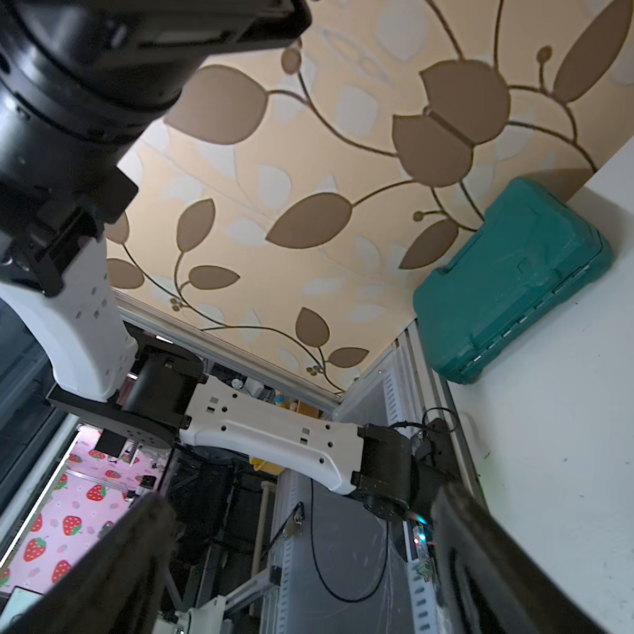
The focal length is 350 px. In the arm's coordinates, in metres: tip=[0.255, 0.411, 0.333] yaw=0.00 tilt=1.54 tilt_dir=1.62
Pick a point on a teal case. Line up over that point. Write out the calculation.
Teal case: at (536, 254)
Spot straight below the gripper: right of the picture
Error right in the picture ≈ 0.084 m (measured parallel to the ground, though from here the point appears left of the landing spot)
Error up in the picture ≈ 0.339 m
Picture right, in the arm's axes = (cos(yaw), sin(yaw)) = (cos(0.00), sin(0.00)) = (1.000, 0.000)
Picture up, in the arm's axes = (-sin(yaw), cos(yaw)) = (0.000, 1.000)
Move = error right × picture right + error up × picture up = 0.084 × (1.000, 0.000) + 0.339 × (0.000, 1.000) = (0.084, 0.339) m
Goal = tip + move = (0.255, 0.411) + (0.084, 0.339) = (0.339, 0.750) m
Distance to move = √(0.084² + 0.339²) = 0.349 m
Lined up to begin with (within 0.02 m)? 0.349 ≥ 0.02, so no
